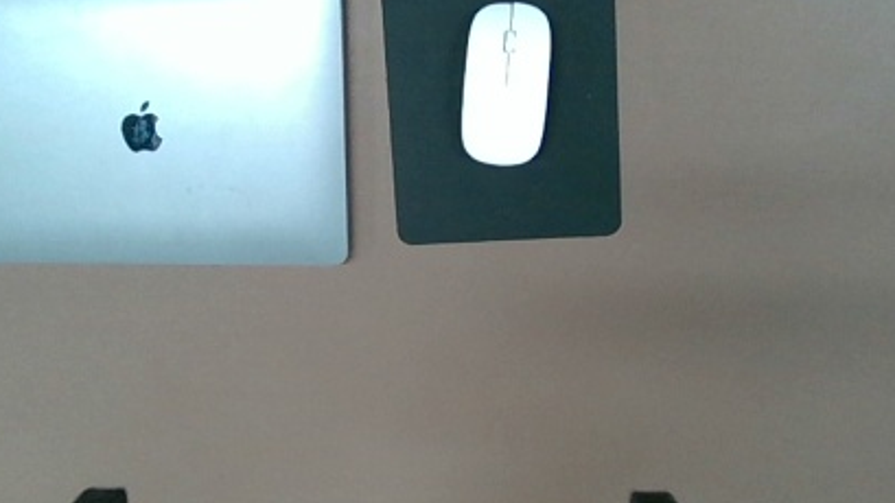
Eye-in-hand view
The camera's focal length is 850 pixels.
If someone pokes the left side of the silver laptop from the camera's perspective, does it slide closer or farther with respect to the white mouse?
Closer
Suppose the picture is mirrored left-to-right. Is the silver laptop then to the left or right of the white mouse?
Right
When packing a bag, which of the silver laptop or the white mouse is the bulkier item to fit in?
The silver laptop
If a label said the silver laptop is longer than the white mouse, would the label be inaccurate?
No
